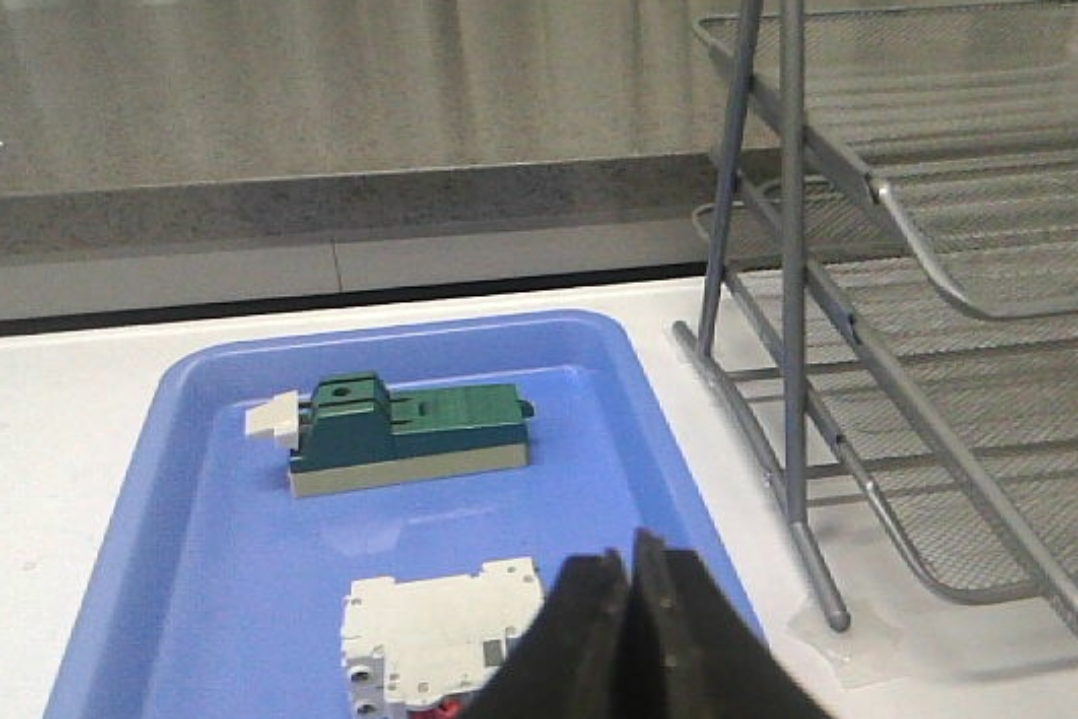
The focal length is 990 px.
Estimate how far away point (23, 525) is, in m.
0.50
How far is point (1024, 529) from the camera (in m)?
0.29
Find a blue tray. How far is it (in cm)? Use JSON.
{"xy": [195, 711], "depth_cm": 39.6}
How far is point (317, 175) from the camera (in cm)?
65.2
